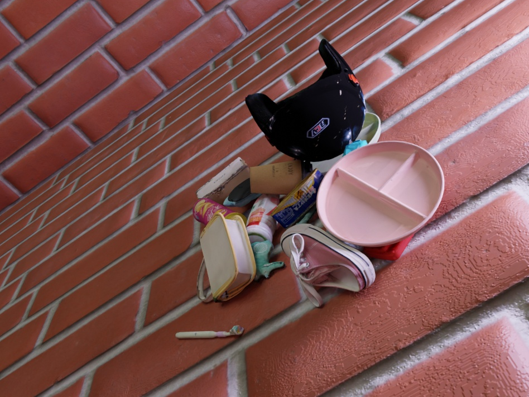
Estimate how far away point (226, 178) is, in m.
1.410
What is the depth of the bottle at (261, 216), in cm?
118.0
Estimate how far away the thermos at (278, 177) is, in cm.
118.6
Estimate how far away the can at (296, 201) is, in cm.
111.4
